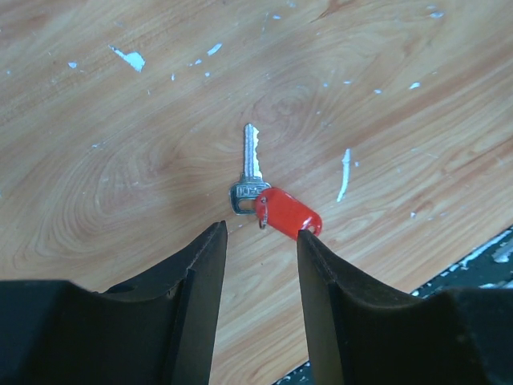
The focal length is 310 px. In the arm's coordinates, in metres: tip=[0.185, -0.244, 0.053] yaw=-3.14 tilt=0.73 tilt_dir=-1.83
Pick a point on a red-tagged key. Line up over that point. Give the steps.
Red-tagged key: pixel (278, 210)
Spot straight below the gripper: (245, 213)
Offset right in the image ≈ 0.017 m
Offset up in the image ≈ 0.004 m
Image right, in the arm's axes = (cos(yaw), sin(yaw)) = (cos(-3.14), sin(-3.14)) = (-1.000, -0.002)
Image up, in the arm's axes = (-sin(yaw), cos(yaw)) = (0.002, -1.000)
Move = offset right · image right + offset up · image up = 0.017 · (-1.000, -0.002) + 0.004 · (0.002, -1.000) = (-0.017, -0.004) m
Target = tip + move = (0.185, -0.244) + (-0.017, -0.004) = (0.168, -0.248) m
Distance to move = √((-0.017)² + (-0.004)²) = 0.017 m
Already lined up (within 0.02 m)? 0.017 < 0.02, so yes
